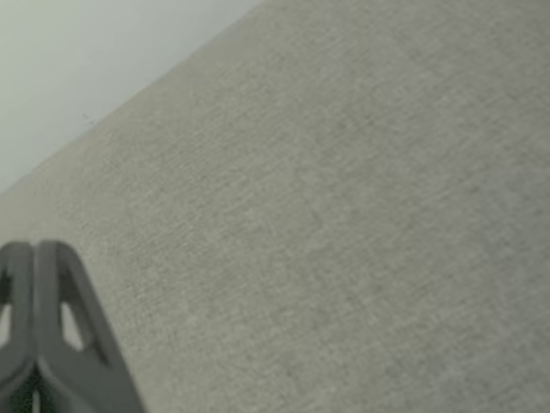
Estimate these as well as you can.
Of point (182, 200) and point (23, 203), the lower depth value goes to point (182, 200).
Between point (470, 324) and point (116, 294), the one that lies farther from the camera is point (116, 294).
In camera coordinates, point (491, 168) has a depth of 25.8 centimeters.
